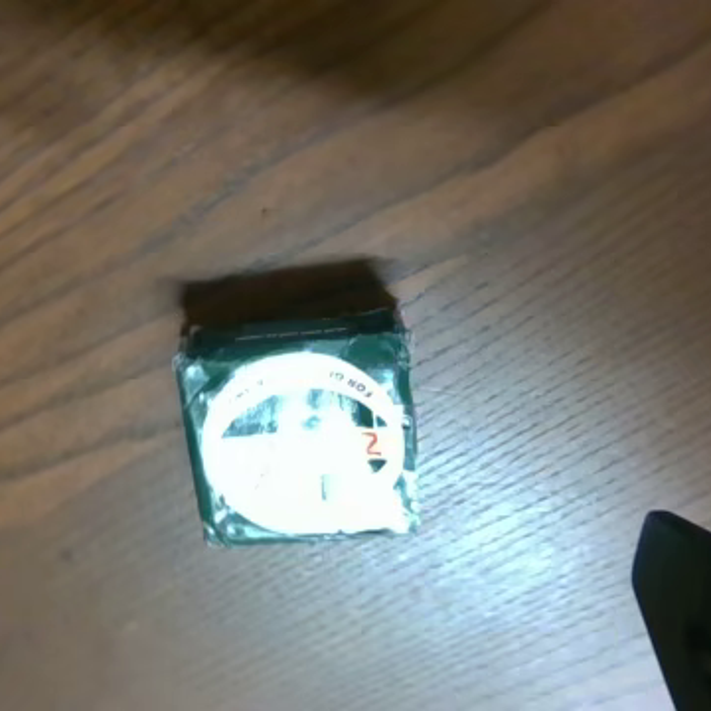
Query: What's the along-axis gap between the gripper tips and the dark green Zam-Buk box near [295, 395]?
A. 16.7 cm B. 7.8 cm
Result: B. 7.8 cm
